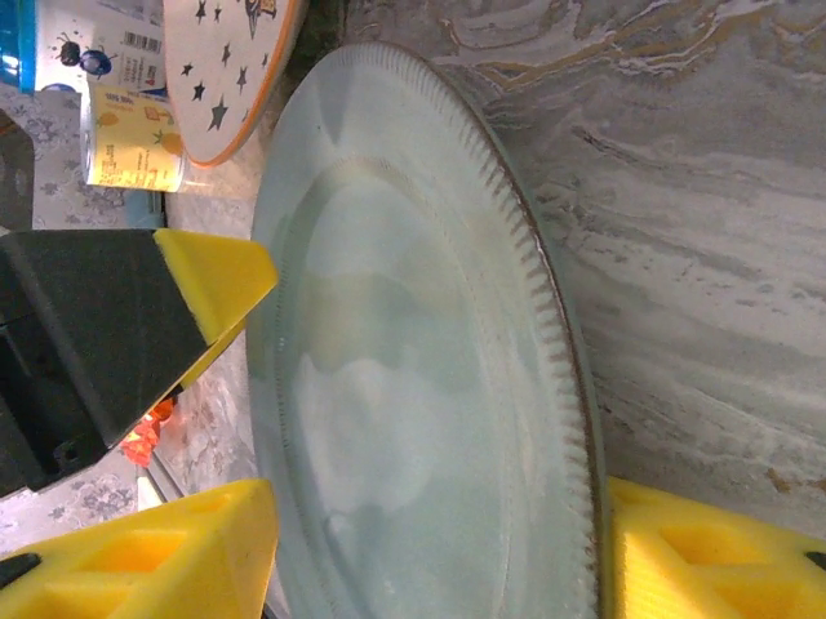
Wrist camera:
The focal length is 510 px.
> Gust hitting the small yellow can near (130,136) on its outward-facing side: would it move right or left in the photo?
Right.
> After mirroring the image left-to-right, on which side of the gripper, left or right, would the small yellow can near (130,136) sit?
Right.
